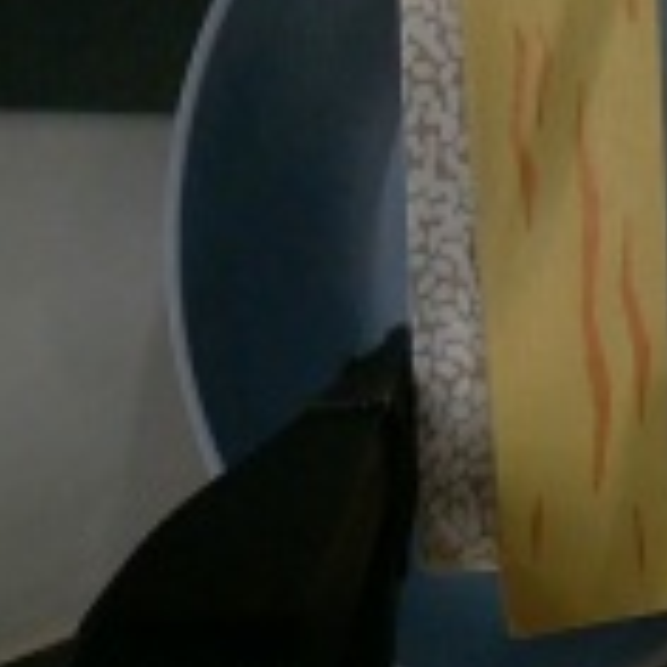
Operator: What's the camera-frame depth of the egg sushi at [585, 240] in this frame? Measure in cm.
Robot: around 11.1 centimetres
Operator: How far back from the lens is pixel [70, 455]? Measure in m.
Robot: around 0.174 metres
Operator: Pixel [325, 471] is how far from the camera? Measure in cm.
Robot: around 10.0 centimetres
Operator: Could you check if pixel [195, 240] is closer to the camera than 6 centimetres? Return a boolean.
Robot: false
